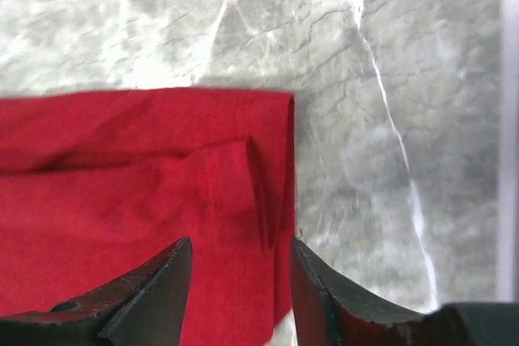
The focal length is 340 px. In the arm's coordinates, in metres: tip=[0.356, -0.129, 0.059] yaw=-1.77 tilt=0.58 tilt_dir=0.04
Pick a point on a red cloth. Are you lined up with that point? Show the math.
Red cloth: pixel (88, 180)
Spot straight below the gripper: (248, 225)
Error right in the image ~ -0.083 m
Error up in the image ~ 0.022 m
Image right, in the arm's axes = (cos(yaw), sin(yaw)) = (cos(-1.77), sin(-1.77)) = (-0.198, -0.980)
Image up, in the arm's axes = (-sin(yaw), cos(yaw)) = (0.980, -0.198)
Move = error right * image right + error up * image up = -0.083 * (-0.198, -0.980) + 0.022 * (0.980, -0.198) = (0.038, 0.077) m
New position = tip + move = (0.356, -0.129) + (0.038, 0.077) = (0.394, -0.052) m
Distance to move = sqrt(0.038**2 + 0.077**2) = 0.086 m
Lined up (within 0.02 m)? 0.086 >= 0.02, so no
